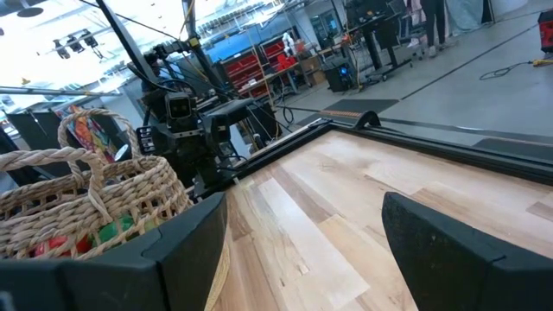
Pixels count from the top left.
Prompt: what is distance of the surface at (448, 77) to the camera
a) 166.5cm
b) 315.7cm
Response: b) 315.7cm

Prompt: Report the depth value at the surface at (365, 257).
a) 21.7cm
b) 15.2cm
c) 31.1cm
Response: c) 31.1cm

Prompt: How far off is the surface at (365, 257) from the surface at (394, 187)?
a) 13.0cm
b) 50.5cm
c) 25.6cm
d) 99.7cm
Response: a) 13.0cm

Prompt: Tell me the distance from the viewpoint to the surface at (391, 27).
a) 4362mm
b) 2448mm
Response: a) 4362mm

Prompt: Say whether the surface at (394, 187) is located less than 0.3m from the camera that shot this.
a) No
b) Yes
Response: a) No

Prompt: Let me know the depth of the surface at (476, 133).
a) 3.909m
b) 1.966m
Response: b) 1.966m

